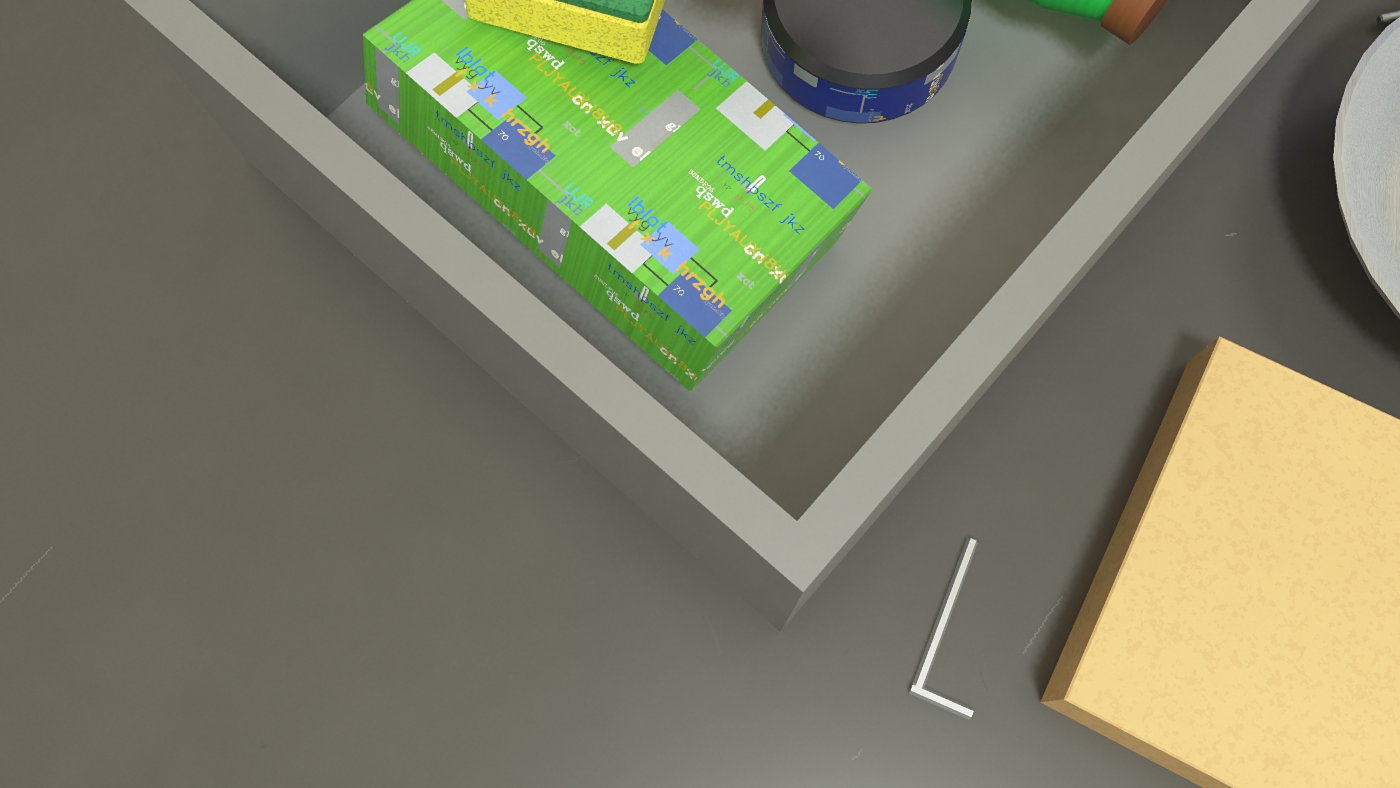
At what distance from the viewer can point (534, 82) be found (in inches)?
16.51

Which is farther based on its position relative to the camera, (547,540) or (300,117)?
(547,540)

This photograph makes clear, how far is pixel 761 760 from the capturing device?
419 millimetres

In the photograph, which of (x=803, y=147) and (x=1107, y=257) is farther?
(x=1107, y=257)

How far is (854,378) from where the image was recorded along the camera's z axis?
0.458 meters

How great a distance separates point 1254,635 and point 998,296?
16.3 cm

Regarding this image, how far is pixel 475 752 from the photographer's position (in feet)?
1.383

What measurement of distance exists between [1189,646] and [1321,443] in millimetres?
91

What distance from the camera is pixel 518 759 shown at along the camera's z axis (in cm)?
42.1

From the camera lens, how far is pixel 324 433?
45.7 centimetres

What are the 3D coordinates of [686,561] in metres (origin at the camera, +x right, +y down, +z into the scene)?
(-0.005, 0.064, 0.441)

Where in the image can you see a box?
[621, 170]

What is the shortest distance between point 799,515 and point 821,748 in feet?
0.281

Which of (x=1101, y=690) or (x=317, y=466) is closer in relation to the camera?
(x=1101, y=690)

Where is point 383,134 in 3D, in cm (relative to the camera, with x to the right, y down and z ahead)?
(-13.5, -11.1, 49.2)

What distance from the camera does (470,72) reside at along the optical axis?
0.415 metres

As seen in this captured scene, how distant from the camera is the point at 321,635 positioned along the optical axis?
435 millimetres

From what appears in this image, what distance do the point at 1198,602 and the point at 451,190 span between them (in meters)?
0.330
